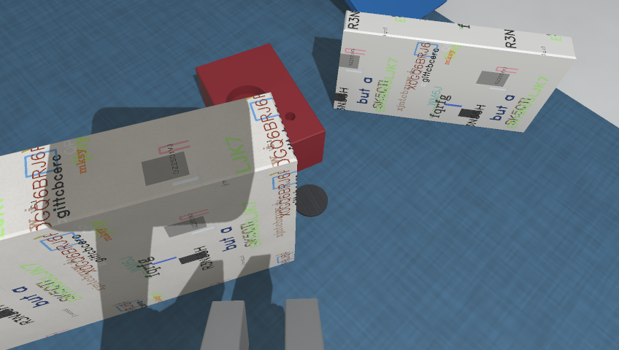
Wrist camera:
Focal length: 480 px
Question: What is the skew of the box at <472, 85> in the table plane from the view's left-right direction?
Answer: about 7 deg

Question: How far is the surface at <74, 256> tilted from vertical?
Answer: about 0 deg

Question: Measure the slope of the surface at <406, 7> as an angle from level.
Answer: about 26 deg

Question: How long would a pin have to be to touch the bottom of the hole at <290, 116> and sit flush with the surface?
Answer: about 6 mm

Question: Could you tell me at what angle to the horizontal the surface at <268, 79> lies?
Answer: about 0 deg

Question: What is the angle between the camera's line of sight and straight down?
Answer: about 31 deg

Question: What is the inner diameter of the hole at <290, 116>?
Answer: about 6 mm

